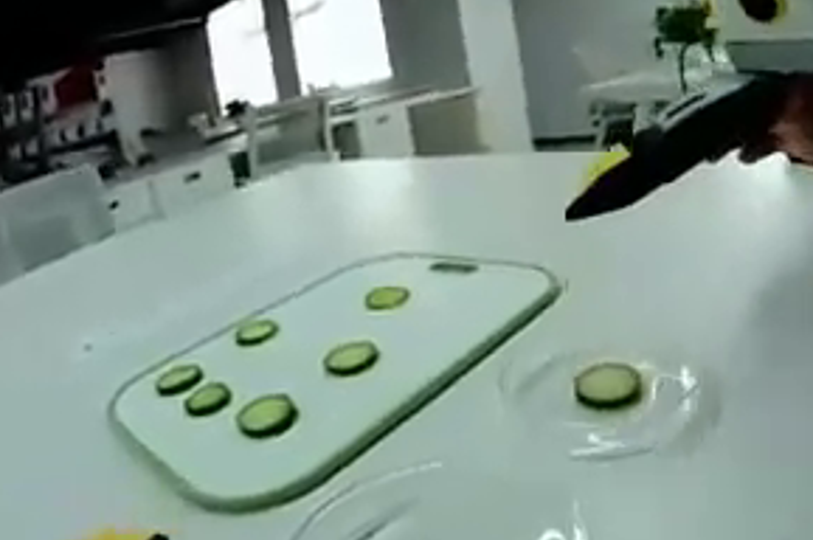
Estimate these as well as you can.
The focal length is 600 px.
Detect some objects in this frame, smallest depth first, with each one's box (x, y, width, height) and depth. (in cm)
- green cucumber slice: [574, 363, 70, 48], 28.1 cm
- green cucumber slice: [236, 394, 62, 45], 28.9 cm
- clear glass bowl: [501, 340, 208, 118], 30.5 cm
- green cucumber slice: [324, 340, 56, 37], 34.3 cm
- green cucumber slice: [155, 363, 50, 34], 34.4 cm
- white cutting board: [113, 256, 447, 253], 39.1 cm
- office chair: [242, 96, 96, 84], 298.8 cm

